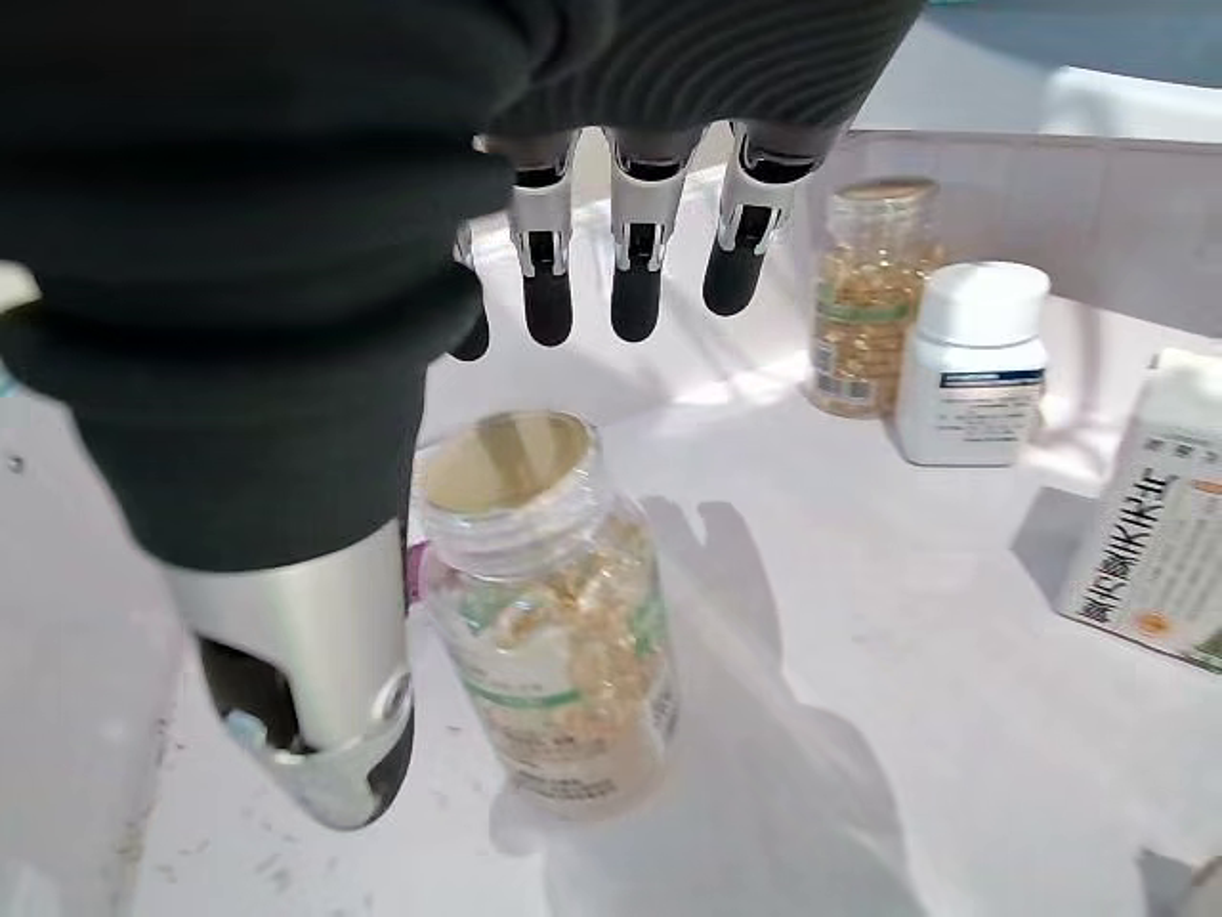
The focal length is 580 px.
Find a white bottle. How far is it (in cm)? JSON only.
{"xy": [976, 365], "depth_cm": 20.7}
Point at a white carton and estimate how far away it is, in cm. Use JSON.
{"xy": [1154, 526], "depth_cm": 14.2}
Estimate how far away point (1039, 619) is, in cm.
17.2
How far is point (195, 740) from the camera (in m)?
0.200
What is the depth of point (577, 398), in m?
0.276
